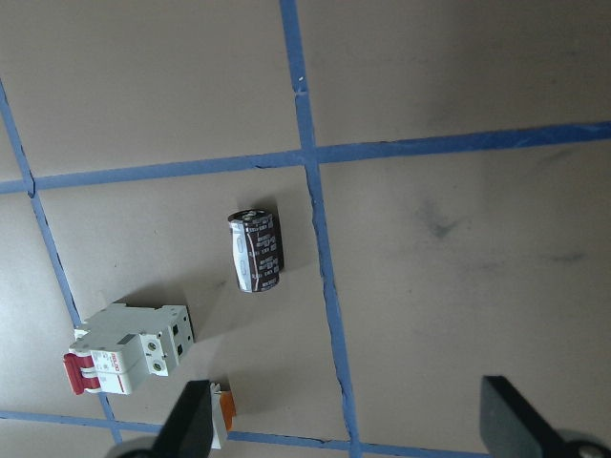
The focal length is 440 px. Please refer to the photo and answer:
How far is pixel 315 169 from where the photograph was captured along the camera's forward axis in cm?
29.0

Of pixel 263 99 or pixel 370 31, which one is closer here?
pixel 370 31

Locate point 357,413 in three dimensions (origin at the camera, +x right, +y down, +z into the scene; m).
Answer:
(0.037, 0.145, 0.345)

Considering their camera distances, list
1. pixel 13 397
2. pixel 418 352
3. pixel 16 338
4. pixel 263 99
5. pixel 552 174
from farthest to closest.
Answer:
1. pixel 13 397
2. pixel 16 338
3. pixel 418 352
4. pixel 263 99
5. pixel 552 174

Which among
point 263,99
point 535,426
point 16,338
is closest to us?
point 535,426

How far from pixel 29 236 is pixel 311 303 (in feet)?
0.824

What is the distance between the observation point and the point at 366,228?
0.294m

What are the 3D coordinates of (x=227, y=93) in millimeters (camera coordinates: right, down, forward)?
(-54, -88, 289)

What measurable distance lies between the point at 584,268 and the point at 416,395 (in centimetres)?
14.5

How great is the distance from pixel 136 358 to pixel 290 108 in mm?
207

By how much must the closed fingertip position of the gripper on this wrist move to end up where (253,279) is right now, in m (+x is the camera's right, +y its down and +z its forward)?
(-0.049, -0.025, 0.134)

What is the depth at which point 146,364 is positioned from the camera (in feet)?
1.071

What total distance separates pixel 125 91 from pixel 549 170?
0.914ft

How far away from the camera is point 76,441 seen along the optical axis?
1.484 ft

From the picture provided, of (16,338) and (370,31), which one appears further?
(16,338)

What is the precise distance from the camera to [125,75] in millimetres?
304

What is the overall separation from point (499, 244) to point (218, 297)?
206mm

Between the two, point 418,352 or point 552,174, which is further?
point 418,352

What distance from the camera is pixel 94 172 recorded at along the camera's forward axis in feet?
1.103

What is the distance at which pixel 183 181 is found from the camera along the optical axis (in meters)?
0.319

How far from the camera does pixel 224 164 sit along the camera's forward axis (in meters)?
0.305

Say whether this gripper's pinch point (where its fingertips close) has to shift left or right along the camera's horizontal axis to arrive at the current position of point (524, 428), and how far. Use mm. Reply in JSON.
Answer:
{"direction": "right", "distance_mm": 44}

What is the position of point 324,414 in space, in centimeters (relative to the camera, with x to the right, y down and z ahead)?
(1.2, 15.0, 35.5)

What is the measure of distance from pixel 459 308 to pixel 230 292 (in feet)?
0.548

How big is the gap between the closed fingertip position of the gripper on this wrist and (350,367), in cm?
18.0

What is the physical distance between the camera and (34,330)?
41.3cm

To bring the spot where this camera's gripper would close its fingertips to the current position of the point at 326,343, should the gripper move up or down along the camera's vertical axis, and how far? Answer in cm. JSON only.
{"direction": "down", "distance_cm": 2.8}
